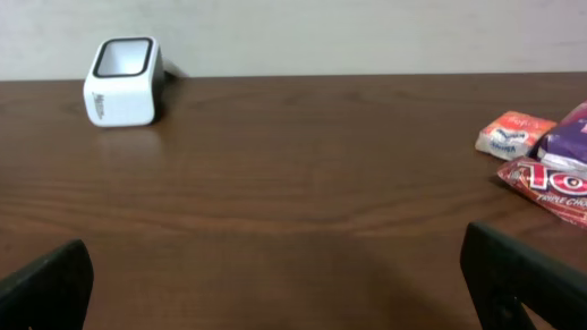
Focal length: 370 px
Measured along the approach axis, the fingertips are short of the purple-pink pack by 222 millimeters.
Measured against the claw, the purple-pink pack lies right.
